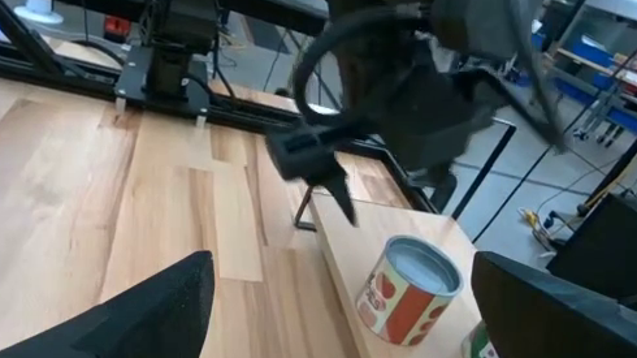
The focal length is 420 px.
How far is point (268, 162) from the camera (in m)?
0.58
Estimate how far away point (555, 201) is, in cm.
324.7
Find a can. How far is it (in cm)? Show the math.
Location: (412, 284)
Opposite edges: (374, 331), (436, 249)
Apparent span = √((436 − 374)² + (331 − 249)²) = 103 px
Actual span ≈ 7.9 cm
Depth = focal length × actual span ÷ apparent span = 420 × 7.9 ÷ 103 = 32.2 cm
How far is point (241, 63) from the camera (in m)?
3.18
